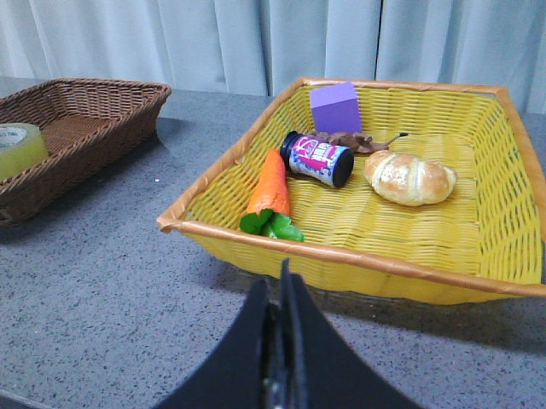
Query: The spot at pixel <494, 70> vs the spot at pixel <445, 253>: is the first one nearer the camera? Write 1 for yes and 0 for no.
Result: 0
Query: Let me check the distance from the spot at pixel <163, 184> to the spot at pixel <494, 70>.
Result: 53.0 centimeters
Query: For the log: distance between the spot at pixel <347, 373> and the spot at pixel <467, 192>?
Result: 44.5 centimeters
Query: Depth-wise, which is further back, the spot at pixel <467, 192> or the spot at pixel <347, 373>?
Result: the spot at pixel <467, 192>
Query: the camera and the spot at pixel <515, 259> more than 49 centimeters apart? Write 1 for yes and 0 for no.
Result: 0
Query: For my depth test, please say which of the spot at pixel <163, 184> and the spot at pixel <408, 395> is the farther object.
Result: the spot at pixel <163, 184>
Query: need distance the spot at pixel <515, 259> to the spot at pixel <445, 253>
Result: 6.9 centimeters
